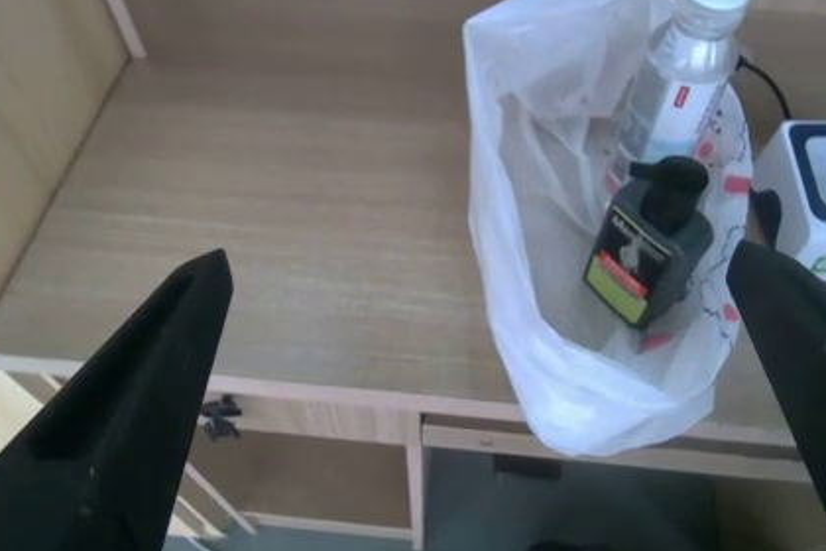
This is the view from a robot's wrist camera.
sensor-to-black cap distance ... 373 mm
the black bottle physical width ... 63 mm
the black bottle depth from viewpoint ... 399 mm
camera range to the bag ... 354 mm
